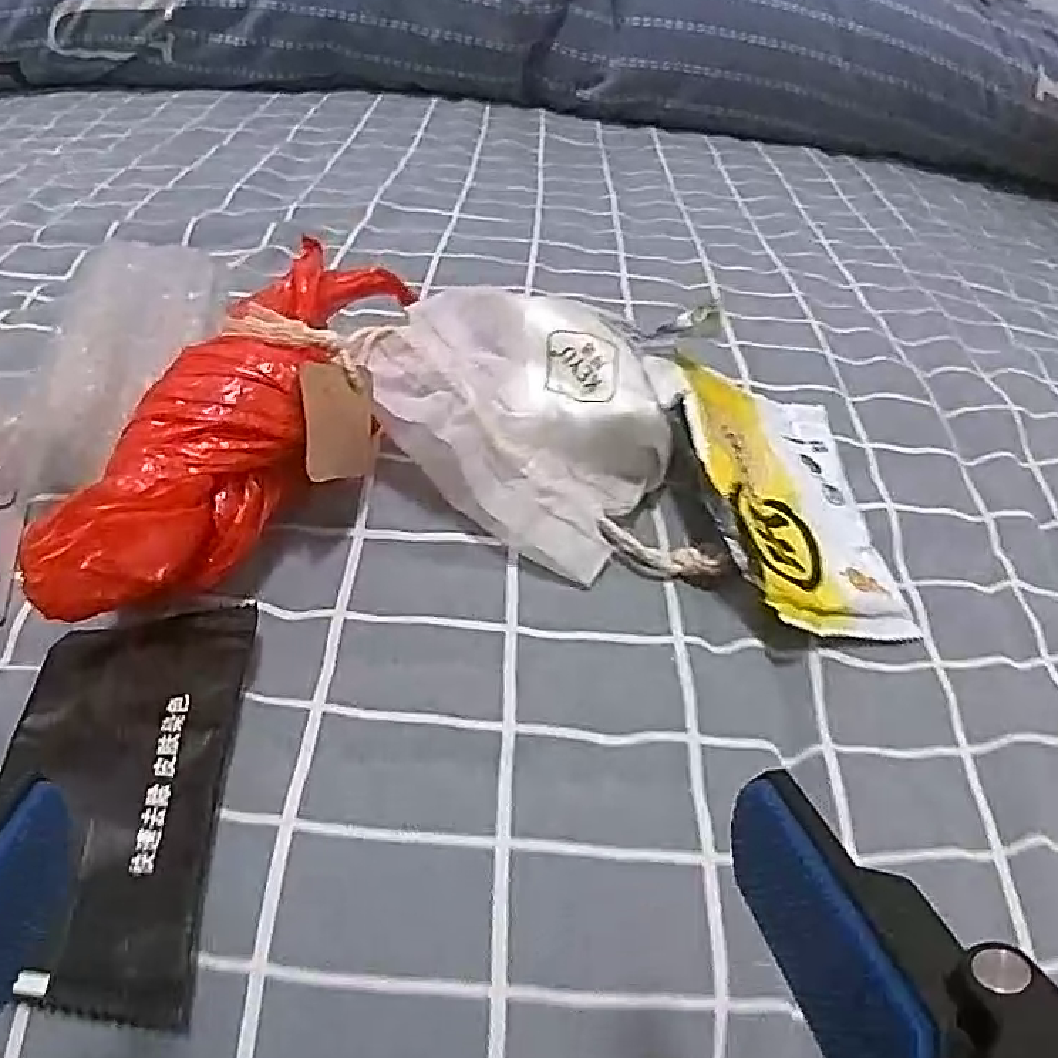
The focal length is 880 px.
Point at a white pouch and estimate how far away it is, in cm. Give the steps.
Pixel: (526, 408)
Endpoints: (402, 324), (647, 494)
Apparent size = √((647 − 402)² + (494 − 324)²) = 298 px
Physical size ≈ 9.8 cm
Distance = focal length × physical size ÷ apparent size = 880 × 9.8 ÷ 298 = 28.9 cm
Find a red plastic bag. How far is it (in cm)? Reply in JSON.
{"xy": [202, 467], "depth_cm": 23.3}
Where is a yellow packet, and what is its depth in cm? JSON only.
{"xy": [762, 461], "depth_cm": 28.2}
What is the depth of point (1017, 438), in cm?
33.4
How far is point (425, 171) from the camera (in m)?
0.58
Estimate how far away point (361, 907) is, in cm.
17.8
